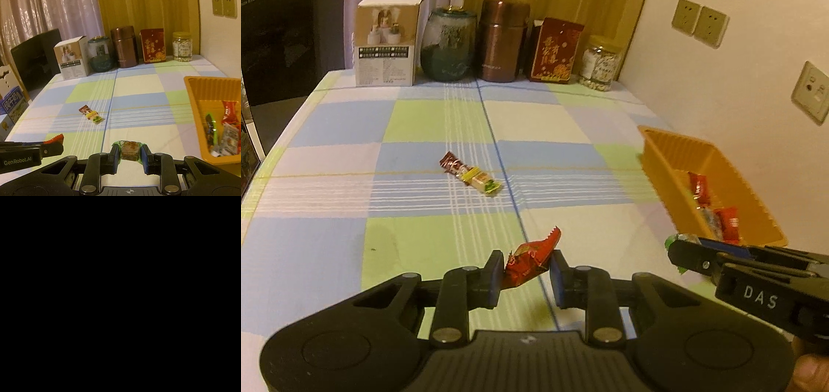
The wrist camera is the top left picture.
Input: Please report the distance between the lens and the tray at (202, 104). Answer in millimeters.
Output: It's about 352mm away.
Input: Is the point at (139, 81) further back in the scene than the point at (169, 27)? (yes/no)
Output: no
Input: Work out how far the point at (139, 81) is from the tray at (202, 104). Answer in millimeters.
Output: Somewhere around 256mm.
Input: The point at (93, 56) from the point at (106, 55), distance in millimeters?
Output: My estimate is 60mm.
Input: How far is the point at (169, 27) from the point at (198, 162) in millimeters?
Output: Somewhere around 732mm.
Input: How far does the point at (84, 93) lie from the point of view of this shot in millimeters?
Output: 534mm from the camera.
